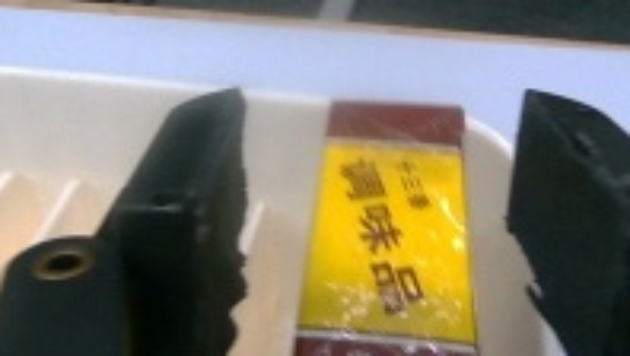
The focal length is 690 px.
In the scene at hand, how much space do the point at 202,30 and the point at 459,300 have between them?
0.301 m

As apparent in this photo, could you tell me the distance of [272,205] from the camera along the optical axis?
0.193 m

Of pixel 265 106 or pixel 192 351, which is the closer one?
pixel 192 351

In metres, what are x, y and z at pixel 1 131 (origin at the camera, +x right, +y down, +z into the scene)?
(-0.089, -0.013, 0.196)

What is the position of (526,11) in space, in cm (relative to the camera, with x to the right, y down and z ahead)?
(50.2, -39.7, 161.4)

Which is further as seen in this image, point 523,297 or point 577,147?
point 523,297

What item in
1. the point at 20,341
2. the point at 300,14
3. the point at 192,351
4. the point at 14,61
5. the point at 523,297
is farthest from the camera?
the point at 300,14

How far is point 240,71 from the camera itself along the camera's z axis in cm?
33.7

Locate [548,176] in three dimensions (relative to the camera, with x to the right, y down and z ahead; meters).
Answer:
(0.031, 0.000, 0.091)

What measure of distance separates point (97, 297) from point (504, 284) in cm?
10.0

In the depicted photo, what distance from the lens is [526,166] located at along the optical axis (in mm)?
98

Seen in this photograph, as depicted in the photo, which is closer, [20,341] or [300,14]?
[20,341]

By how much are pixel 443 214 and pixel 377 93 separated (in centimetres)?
22.6

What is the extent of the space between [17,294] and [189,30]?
0.319 m

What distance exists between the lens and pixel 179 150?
84 millimetres

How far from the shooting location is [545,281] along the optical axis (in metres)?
0.094

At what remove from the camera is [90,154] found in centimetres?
19.5

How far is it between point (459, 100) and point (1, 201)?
204mm

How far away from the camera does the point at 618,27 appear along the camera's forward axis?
1.565 meters

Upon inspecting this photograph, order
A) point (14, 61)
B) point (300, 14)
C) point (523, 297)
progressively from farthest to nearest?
point (300, 14) → point (14, 61) → point (523, 297)

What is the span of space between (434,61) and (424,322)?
0.880 ft

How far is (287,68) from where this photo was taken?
33.9 cm

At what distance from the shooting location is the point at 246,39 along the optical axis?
0.358 metres
